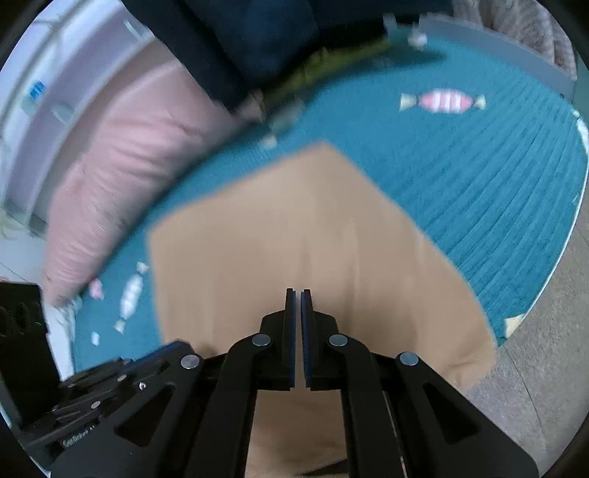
the spot at pixel (416, 169) distance from lens (centimetres): 25.3
deeper of the spot at pixel (145, 150) and the spot at pixel (173, 179): spot at pixel (173, 179)
depth reading for the spot at pixel (321, 75) (centimetres): 48.2
more distant: the spot at pixel (380, 150) or the spot at pixel (114, 253): spot at pixel (114, 253)
the spot at pixel (325, 95) z distance from camera (centimetres): 42.6
real distance the spot at pixel (325, 95) to the spot at pixel (173, 179) (centimetres): 41.2
